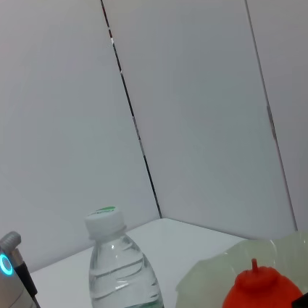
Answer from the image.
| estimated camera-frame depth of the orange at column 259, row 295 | 41 centimeters. |
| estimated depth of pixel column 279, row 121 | 57 centimeters. |
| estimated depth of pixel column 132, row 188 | 94 centimeters. |
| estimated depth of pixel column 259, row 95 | 58 centimeters. |
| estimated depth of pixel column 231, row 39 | 60 centimeters. |
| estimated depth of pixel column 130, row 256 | 38 centimeters. |
